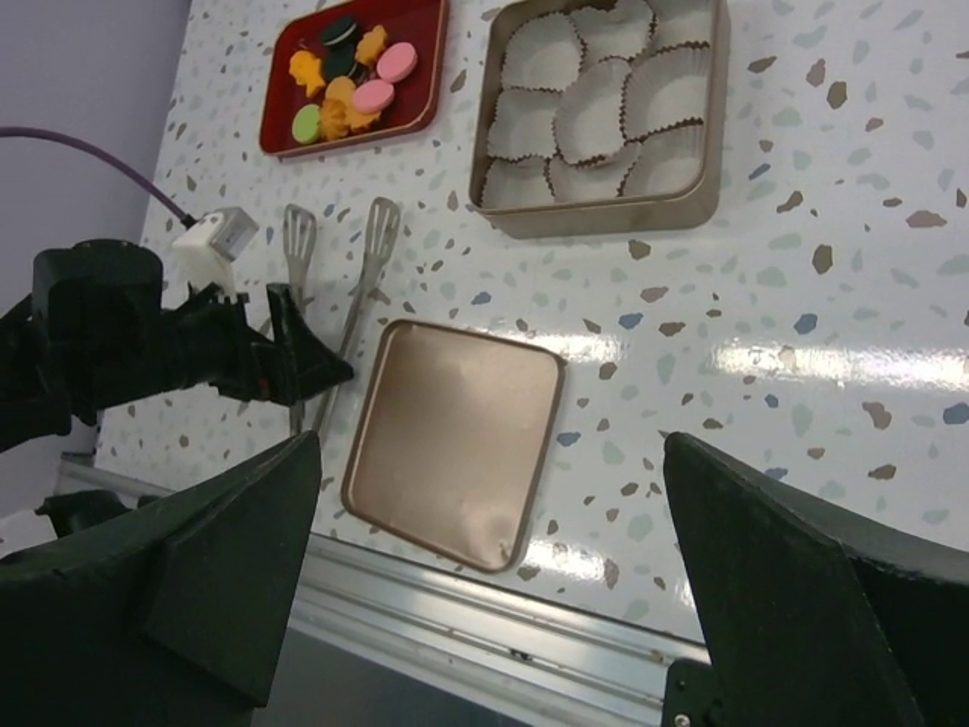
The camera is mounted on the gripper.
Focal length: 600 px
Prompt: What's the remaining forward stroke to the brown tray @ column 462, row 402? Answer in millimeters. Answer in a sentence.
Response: Looking down the gripper's axis, the fingertips are behind the brown tray @ column 462, row 402 by 228 millimeters.

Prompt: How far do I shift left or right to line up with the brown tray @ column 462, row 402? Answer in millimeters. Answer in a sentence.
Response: Laterally, the brown tray @ column 462, row 402 lies away from the gripper tips by 28 millimeters left.

